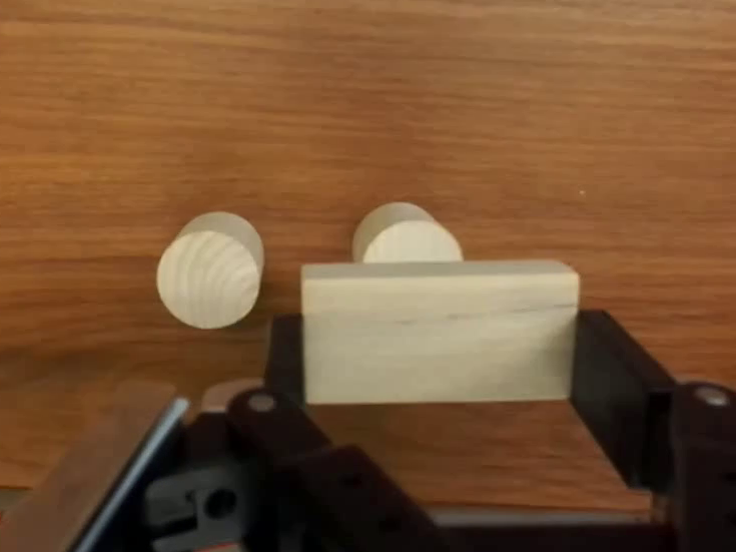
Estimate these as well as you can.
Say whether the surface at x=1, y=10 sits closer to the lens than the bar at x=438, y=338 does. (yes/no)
No

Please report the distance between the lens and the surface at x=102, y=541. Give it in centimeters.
Somewhere near 8.8 cm.

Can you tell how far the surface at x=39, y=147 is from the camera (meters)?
Estimated at 0.217 m.

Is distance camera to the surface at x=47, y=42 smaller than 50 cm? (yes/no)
Yes

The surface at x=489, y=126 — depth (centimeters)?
Somewhere near 22.7 cm.

